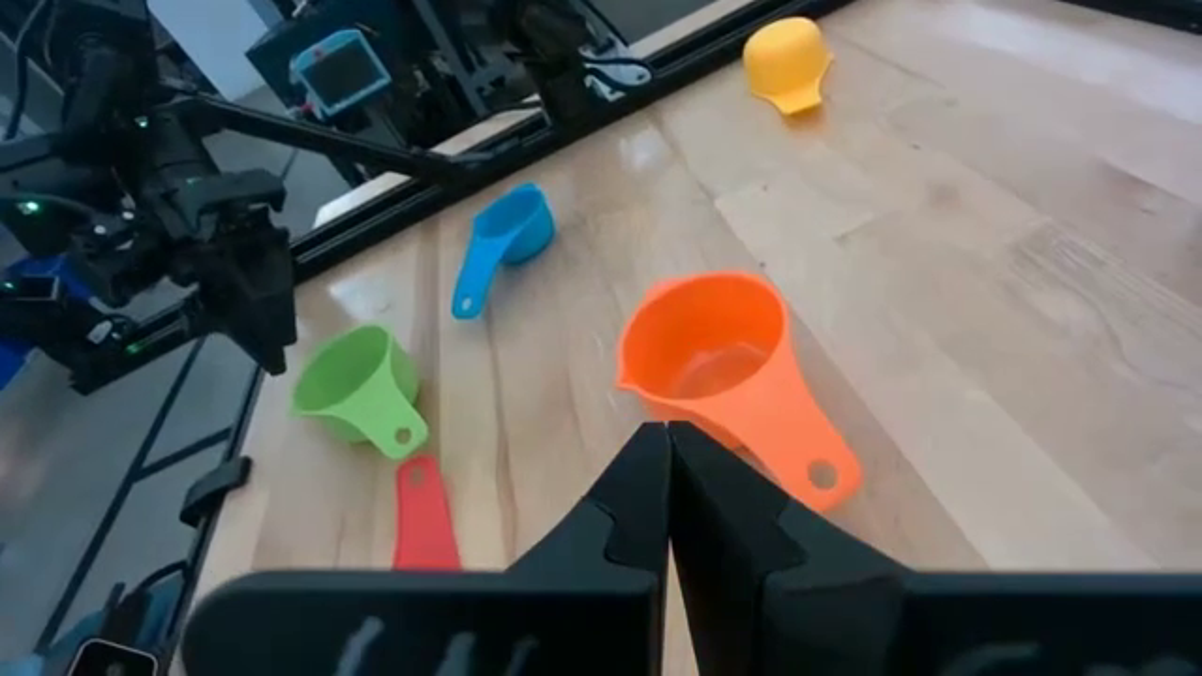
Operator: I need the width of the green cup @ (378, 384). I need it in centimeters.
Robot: 7.2
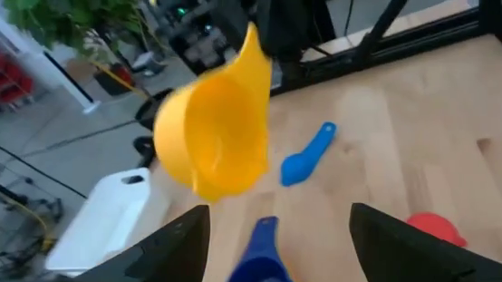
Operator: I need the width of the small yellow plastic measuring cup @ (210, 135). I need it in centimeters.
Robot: 6.8
